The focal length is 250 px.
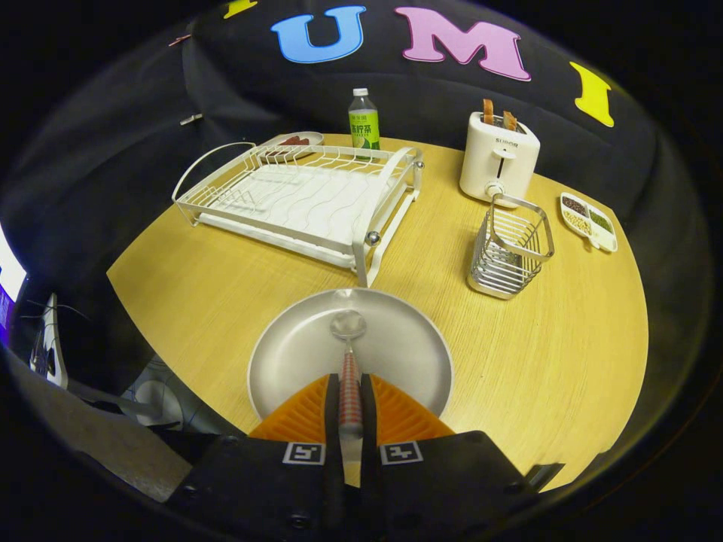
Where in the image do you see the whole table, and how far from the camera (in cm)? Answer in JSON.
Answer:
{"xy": [541, 360], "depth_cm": 19.9}

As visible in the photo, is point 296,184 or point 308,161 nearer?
point 296,184

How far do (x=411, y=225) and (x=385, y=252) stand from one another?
73 millimetres

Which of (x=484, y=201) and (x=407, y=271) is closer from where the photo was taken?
(x=407, y=271)

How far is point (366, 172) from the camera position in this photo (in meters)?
0.46

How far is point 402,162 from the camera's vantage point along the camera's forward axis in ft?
1.25

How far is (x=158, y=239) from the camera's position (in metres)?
0.42

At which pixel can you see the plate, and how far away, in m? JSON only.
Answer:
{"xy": [286, 360], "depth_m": 0.219}

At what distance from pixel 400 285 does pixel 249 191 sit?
39.0 cm

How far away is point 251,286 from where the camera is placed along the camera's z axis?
0.31 meters

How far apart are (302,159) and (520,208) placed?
509mm

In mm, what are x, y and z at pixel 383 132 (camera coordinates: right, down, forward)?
(73, -500, 657)

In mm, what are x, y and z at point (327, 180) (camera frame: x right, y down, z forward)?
(-66, -205, 452)

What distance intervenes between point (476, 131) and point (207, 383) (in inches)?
21.66

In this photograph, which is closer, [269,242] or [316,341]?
[316,341]

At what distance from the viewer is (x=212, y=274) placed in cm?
33.0

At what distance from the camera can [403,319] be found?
0.23 m

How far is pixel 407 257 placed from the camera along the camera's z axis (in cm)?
32.0

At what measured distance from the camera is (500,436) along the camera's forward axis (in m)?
0.15

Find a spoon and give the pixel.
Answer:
(349,354)
